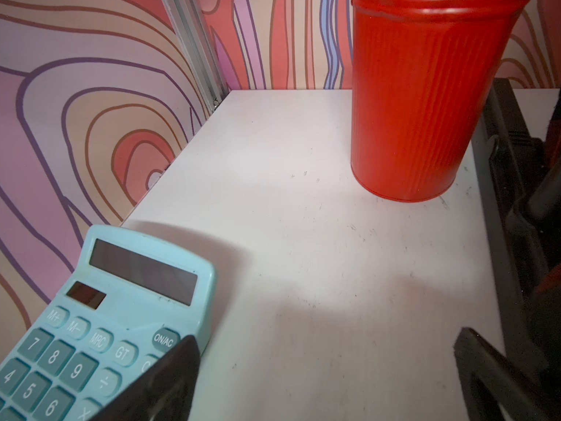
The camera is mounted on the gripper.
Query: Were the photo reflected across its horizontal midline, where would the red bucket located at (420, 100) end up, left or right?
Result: Right.
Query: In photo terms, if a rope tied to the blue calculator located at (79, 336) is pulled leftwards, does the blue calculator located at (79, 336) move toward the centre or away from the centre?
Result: Away from the centre.
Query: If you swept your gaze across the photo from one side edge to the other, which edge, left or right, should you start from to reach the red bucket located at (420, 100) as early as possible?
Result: Right.
